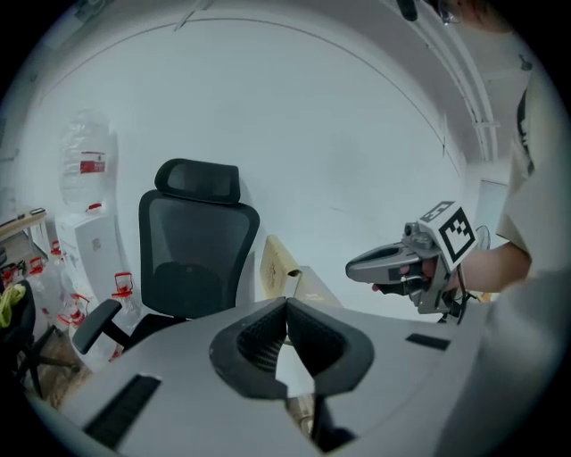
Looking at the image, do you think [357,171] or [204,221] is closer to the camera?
[204,221]

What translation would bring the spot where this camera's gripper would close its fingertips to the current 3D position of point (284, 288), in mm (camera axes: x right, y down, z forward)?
(-14, 85, 185)

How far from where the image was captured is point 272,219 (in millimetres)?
713

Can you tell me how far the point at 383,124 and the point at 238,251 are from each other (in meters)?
1.23

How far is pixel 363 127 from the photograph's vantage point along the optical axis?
0.68 meters

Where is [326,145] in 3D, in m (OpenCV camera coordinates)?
(0.226, -0.465, 0.670)

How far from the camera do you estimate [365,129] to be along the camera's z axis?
0.68m

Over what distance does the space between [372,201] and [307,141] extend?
0.59 m

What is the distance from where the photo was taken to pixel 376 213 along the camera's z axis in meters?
0.85

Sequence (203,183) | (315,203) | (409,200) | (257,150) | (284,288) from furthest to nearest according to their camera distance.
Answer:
(409,200)
(315,203)
(257,150)
(203,183)
(284,288)

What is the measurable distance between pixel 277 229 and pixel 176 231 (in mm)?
490

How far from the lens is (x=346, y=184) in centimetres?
76.4

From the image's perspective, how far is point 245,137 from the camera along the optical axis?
1.872ft

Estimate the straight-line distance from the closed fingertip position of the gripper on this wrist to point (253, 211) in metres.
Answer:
0.47

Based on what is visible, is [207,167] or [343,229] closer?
[207,167]

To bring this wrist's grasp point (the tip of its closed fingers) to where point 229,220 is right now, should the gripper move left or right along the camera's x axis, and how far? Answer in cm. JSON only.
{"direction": "left", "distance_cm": 23.9}

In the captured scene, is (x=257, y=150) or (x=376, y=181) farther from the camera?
(x=376, y=181)

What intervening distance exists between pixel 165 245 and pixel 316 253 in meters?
0.79

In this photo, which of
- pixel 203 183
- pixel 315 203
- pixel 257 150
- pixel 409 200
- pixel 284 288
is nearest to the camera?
pixel 284 288

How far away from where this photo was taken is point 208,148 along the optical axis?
54.2cm

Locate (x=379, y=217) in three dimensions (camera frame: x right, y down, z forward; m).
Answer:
(0.680, -0.083, 0.871)

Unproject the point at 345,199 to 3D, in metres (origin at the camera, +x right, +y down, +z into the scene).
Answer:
(0.366, -0.181, 0.786)

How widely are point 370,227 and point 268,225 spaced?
0.71 meters

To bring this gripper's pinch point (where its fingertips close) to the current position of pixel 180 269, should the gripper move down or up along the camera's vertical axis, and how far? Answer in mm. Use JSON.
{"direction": "down", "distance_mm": 122}

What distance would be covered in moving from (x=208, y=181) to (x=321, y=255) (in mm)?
728

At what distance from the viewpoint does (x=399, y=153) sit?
794 millimetres

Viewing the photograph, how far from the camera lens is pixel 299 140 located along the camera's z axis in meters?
0.63
